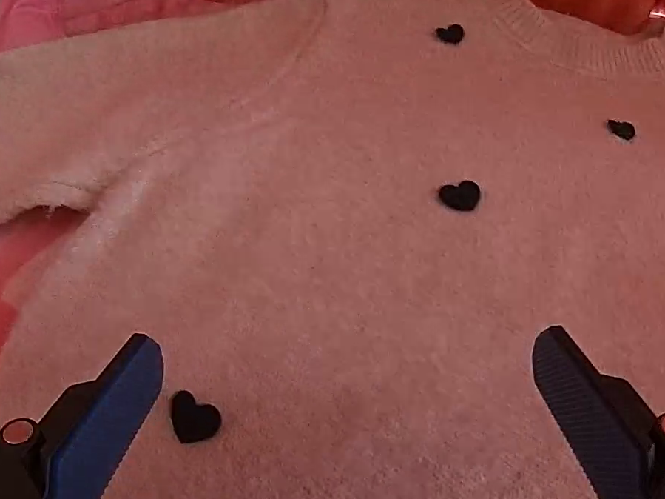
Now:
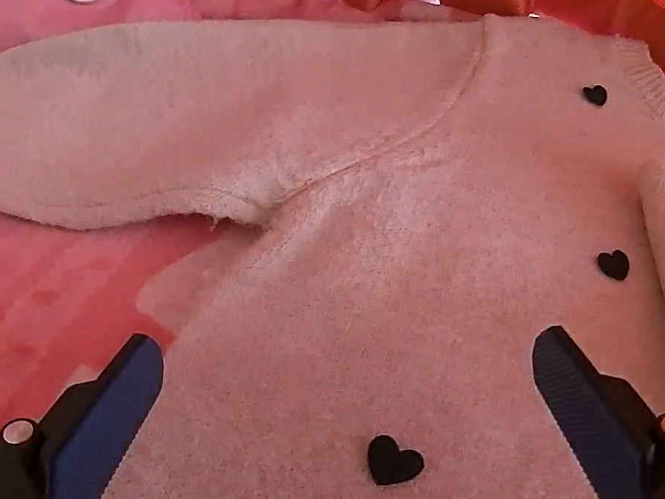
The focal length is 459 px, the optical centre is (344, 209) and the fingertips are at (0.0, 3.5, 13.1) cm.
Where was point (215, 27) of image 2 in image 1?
[77, 41]
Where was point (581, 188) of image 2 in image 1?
[430, 126]
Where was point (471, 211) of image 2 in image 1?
[295, 165]
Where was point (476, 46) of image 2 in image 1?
[319, 10]
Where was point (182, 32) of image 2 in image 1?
[48, 51]
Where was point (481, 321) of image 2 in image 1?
[293, 270]
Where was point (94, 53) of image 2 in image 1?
out of view
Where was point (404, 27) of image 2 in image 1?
[250, 7]
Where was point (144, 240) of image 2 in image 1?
[12, 240]
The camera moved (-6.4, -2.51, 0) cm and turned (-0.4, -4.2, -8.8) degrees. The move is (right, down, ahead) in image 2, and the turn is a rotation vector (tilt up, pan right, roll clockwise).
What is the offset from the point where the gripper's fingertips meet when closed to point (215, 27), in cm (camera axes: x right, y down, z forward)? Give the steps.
Match in image 1: (77, 41)
Lens distortion: too large to triangulate
Depth ~ 28.1 cm
Right of the camera ~ -8.6 cm
Down from the camera ~ -12.2 cm
Offset = (right, down, depth) - fingertips = (-8.6, -12.2, 28.1) - (0.0, 3.5, 13.1) = (-8.6, -15.7, 15.0) cm
Between the fingers? no
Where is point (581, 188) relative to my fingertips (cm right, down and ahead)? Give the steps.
Match in image 1: (430, 126)
Lens distortion: too large to triangulate
Depth ~ 22.2 cm
Right of the camera ~ 12.7 cm
Down from the camera ~ -1.1 cm
Offset = (right, down, depth) - fingertips = (12.7, -1.1, 22.2) - (0.0, 3.5, 13.1) = (12.7, -4.6, 9.1) cm
Between the fingers? no
